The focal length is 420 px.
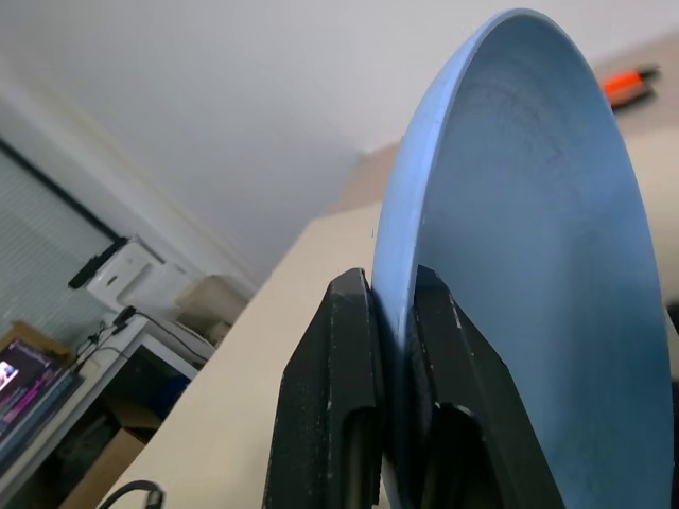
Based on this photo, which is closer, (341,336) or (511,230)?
(341,336)

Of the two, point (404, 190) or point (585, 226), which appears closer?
point (404, 190)

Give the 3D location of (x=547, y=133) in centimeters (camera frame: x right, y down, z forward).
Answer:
(8.7, -4.9, 16.9)

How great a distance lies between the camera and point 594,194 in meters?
0.192

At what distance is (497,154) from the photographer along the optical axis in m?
0.148

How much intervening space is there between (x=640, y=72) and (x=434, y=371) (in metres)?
0.556

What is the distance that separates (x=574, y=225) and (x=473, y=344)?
0.153 metres

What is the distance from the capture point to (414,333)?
0.226 ft

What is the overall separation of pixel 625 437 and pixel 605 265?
75 millimetres

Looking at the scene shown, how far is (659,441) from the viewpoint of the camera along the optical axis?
0.521 ft

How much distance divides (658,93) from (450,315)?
50.3 centimetres

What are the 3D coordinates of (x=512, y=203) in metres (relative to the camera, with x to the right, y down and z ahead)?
(0.068, -0.019, 0.158)

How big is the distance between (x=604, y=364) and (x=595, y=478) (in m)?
0.048

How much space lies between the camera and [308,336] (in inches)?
2.72

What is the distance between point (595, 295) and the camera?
0.188m

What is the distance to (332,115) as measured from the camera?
83.9 centimetres

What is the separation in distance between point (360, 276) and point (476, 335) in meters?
0.024

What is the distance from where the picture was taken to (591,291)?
0.616 ft

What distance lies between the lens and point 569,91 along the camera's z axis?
0.541 feet

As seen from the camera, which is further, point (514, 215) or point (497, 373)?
point (514, 215)

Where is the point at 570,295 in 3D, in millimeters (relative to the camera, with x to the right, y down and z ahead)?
(102, 18, 180)
